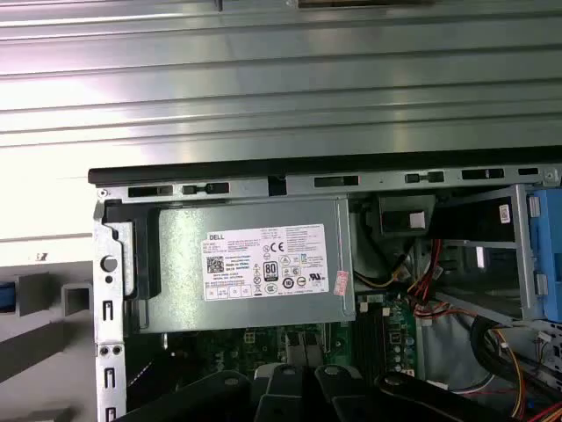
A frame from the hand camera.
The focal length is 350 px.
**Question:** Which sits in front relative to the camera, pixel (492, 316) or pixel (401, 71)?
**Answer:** pixel (492, 316)

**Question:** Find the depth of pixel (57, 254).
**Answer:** 37.0cm

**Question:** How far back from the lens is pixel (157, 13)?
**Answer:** 38.5cm

